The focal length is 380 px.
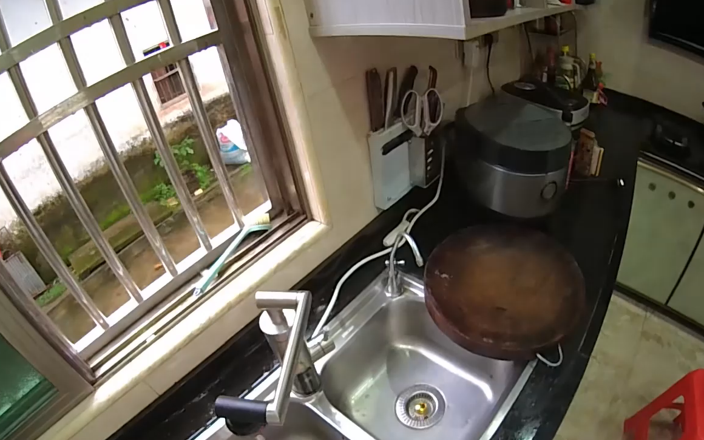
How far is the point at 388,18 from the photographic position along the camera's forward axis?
19.08 inches

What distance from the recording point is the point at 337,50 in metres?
0.65

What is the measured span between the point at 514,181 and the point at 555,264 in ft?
0.71

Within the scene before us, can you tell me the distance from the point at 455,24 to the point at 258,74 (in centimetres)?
38.4

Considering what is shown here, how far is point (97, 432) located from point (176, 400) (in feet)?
0.57

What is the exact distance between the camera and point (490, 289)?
69.7 centimetres

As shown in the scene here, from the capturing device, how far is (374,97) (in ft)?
2.48

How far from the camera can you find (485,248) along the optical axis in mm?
789

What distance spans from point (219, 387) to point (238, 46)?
666 mm

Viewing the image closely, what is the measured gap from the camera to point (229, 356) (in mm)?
673

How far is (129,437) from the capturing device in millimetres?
512

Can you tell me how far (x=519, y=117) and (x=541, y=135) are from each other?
0.09 meters

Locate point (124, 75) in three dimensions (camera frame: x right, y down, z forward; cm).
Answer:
(-38.0, -26.0, 52.3)

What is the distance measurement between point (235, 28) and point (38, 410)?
78.3 centimetres

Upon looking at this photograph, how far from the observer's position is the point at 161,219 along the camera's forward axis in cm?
376.8

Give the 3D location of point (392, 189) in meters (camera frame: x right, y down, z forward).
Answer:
(0.096, -0.073, 0.880)

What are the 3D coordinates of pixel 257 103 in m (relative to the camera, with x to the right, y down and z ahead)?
(-0.186, -0.238, 0.713)

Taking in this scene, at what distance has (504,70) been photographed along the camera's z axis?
140.6 cm
